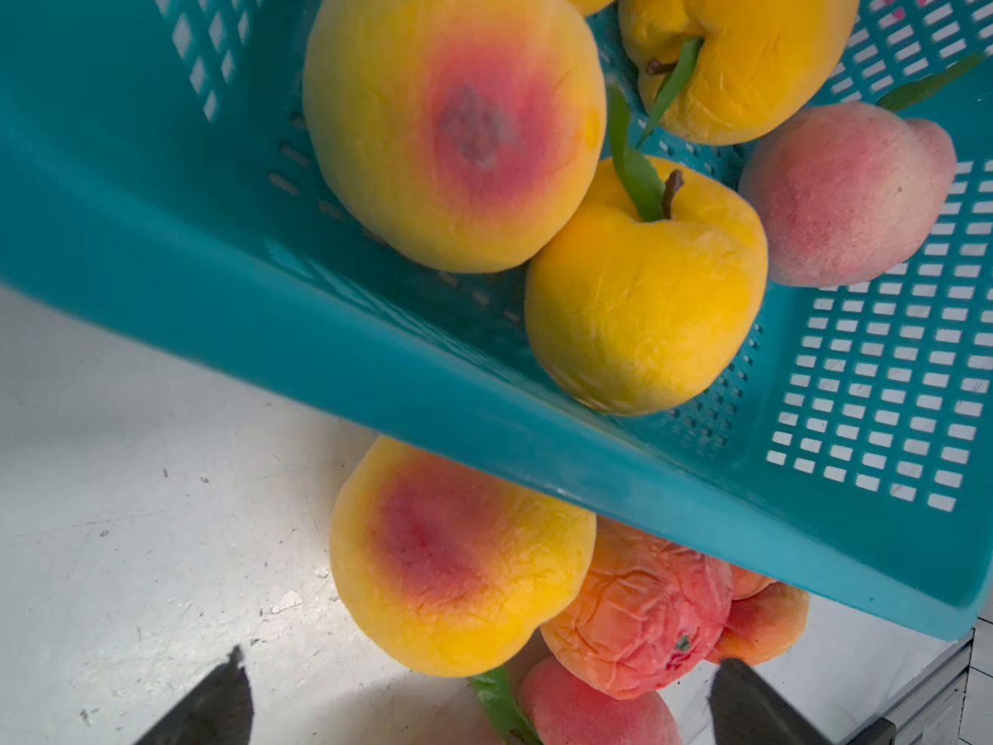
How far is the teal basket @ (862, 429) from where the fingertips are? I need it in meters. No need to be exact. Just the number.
0.25
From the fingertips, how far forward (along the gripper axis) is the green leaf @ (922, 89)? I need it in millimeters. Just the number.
209
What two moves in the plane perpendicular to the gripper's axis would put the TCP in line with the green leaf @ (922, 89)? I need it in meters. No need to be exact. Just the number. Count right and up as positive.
(0.22, 0.10)
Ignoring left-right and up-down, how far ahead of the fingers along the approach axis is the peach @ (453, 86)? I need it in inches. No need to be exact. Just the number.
2
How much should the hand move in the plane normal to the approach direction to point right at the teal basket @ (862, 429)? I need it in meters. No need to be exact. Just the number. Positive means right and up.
(0.20, -0.04)
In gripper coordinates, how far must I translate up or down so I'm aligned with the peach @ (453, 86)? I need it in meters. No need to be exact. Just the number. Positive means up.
0.09
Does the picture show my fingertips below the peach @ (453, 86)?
yes
